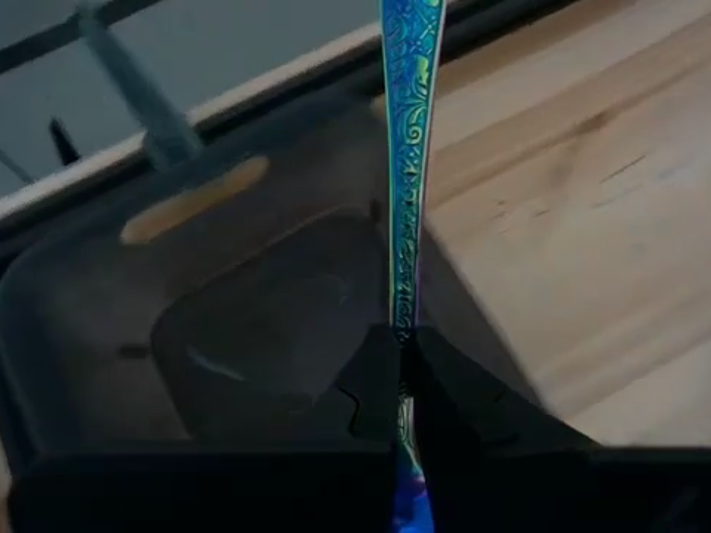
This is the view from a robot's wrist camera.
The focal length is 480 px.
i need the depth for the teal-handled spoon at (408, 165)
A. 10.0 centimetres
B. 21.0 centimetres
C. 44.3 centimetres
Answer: A
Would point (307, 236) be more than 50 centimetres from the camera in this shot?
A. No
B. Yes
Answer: A
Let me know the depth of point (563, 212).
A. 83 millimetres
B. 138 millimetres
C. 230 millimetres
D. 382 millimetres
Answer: C
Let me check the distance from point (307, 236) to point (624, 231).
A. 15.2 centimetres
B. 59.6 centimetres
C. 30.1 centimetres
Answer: A
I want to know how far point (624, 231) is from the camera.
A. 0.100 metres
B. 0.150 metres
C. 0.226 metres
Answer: C
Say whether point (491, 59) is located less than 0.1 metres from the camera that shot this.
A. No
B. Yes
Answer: A
